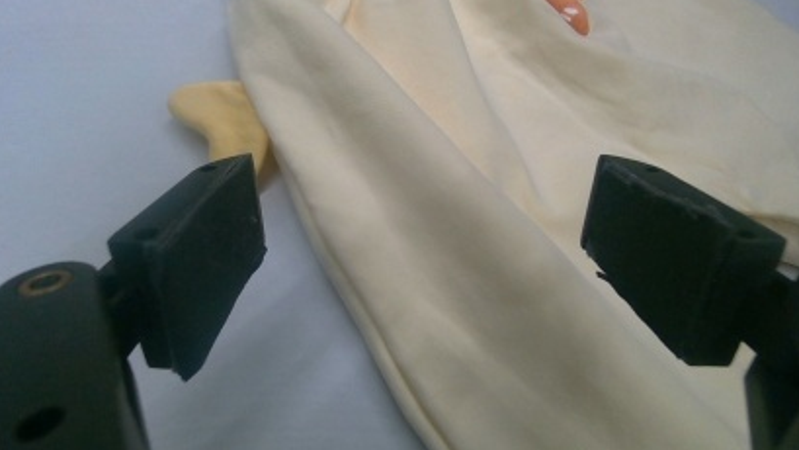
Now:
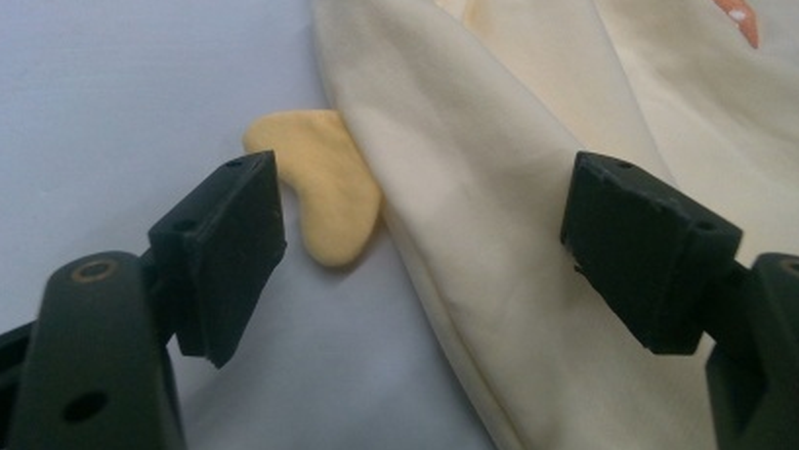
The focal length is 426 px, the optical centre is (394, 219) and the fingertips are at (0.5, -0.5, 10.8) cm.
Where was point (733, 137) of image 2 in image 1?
[569, 102]
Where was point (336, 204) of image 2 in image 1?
[235, 146]
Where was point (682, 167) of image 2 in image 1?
[525, 124]
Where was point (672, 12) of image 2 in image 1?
[517, 9]
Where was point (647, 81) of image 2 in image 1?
[503, 61]
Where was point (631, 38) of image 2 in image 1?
[491, 29]
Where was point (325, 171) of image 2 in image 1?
[228, 123]
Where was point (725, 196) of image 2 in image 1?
[557, 145]
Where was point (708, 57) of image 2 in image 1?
[546, 43]
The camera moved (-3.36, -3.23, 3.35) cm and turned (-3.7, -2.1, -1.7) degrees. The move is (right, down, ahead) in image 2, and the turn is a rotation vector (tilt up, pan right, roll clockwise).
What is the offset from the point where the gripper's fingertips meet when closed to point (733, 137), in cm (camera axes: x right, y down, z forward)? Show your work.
Same point in image 1: (569, 102)
Lens distortion: small
Without the rotation = (569, 102) rotated by (3.7, 2.1, 1.7) degrees = (595, 75)
Disparity in x = 595 − 733 = -138 px
Pixels from centre = 595 − 394 = 201 px
Depth = (focal length × move right − pixels from centre × move ahead) / disparity = (426 × (-3.36) − 201 × 3.35) / (-138) = (-1431.36 − 673.35) / (-138) = -2104.71 / (-138) = 15.3 cm
Right of the camera = (x − centre x) × depth / focal length = (733 − 394) × 15.3 / 426 = 12.2 cm
Down from the camera = (y − centre y) × depth / focal length = (137 − 219) × 15.3 / 426 = -2.9 cm
Offset = (right, down, depth) − fingertips = (12.2, -2.9, 15.3) − (0.5, -0.5, 10.8) = (11.7, -2.4, 4.5) cm
Between the fingers? no
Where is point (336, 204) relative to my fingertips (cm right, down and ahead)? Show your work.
Same point in image 1: (235, 146)
Lens distortion: small
Without the rotation = (235, 146) rotated by (3.7, 2.1, 1.7) degrees = (253, 114)
Disparity in y = 114 − 204 = -90 px
Pixels from centre = 114 − 219 = -105 px
Depth = (focal length × move down − pixels from centre × move ahead) / disparity = (426 × (-3.23) − (-105) × 3.35) / (-90) = (-1375.98 − (-351.75)) / (-90) = -1024.23 / (-90) = 11.4 cm
Right of the camera = (x − centre x) × depth / focal length = (336 − 394) × 11.4 / 426 = -1.6 cm
Down from the camera = (y − centre y) × depth / focal length = (204 − 219) × 11.4 / 426 = -0.4 cm
Offset = (right, down, depth) − fingertips = (-1.6, -0.4, 11.4) − (0.5, -0.5, 10.8) = (-2.1, 0.1, 0.6) cm
Between the fingers? maybe
